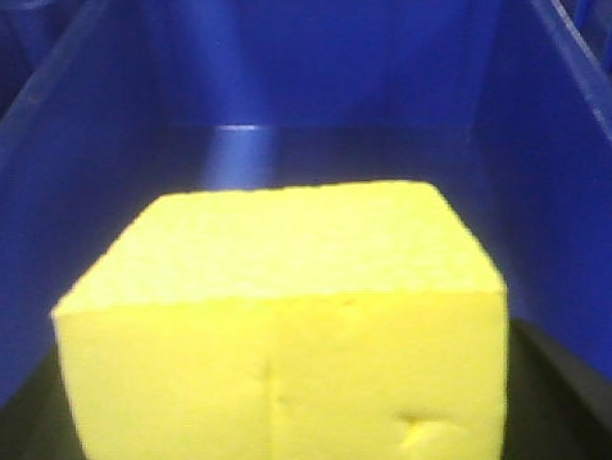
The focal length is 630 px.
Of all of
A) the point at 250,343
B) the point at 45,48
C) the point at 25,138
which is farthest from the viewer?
the point at 45,48

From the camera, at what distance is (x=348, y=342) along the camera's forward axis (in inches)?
2.98

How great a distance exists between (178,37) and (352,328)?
0.553 meters

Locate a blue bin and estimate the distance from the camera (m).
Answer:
(308,48), 0.584 m

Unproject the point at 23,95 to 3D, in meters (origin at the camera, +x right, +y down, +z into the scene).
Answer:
(-0.173, -0.083, 0.386)

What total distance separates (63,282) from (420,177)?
0.326 meters

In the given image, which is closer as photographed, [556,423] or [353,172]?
[556,423]

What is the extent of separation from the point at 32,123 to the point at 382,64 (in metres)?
0.338

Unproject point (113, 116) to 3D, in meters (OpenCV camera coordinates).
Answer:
(-0.151, -0.090, 0.494)

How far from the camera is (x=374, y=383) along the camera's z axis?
3.06 inches

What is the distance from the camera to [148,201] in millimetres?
572

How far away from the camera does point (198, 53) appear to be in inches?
23.22

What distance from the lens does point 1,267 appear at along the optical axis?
33.4 cm

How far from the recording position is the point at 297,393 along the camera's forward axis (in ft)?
0.253

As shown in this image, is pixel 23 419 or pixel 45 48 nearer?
pixel 23 419

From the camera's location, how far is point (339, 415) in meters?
0.079

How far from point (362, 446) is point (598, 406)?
2.8 cm

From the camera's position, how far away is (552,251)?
1.411ft

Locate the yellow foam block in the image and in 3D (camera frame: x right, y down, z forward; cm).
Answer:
(284,341), at (-0.3, 1.3, 7.5)
